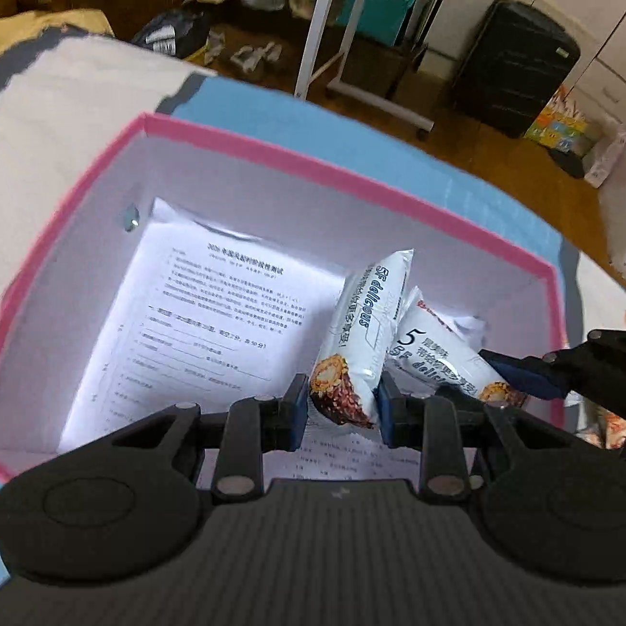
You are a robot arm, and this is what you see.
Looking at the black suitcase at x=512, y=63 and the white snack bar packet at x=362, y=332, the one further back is the black suitcase.
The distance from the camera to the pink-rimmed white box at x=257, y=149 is 18.4 cm.
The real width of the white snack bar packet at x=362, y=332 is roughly 3.0 cm.
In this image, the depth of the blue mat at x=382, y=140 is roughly 37.9 cm.
